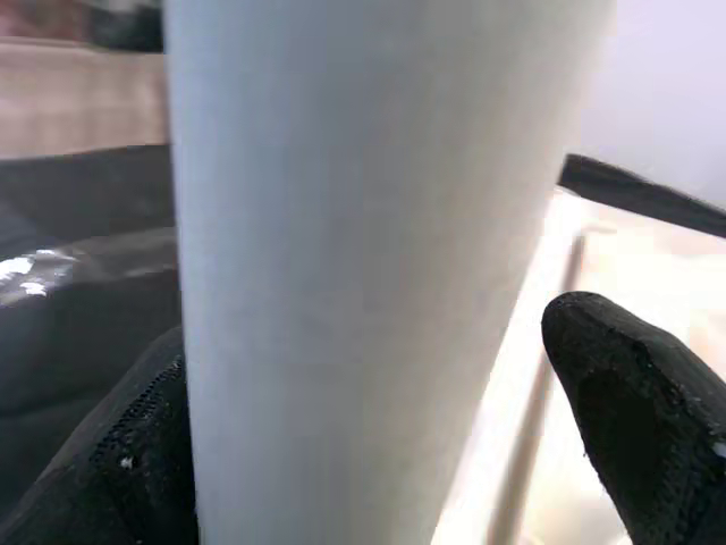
the spot at pixel (238, 384) / the spot at pixel (126, 429) distance (cm): 2
the spot at pixel (315, 34) depth estimate (cm): 4
estimated 3D distance, the spot at pixel (442, 186) to the spot at pixel (315, 34) (cm): 2
